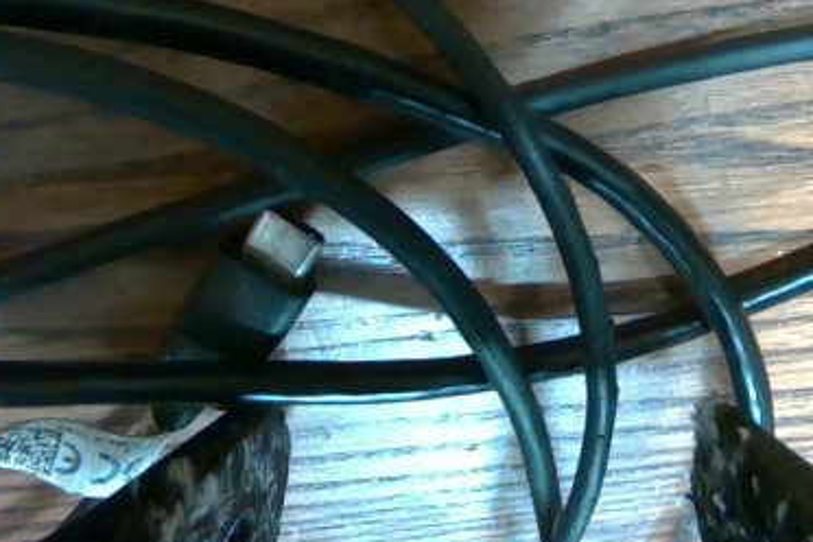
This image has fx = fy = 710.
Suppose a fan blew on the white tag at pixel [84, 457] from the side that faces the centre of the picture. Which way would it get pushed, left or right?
left

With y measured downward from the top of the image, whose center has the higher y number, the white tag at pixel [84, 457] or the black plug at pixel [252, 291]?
the white tag

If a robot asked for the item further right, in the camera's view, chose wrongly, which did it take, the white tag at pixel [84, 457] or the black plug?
the white tag

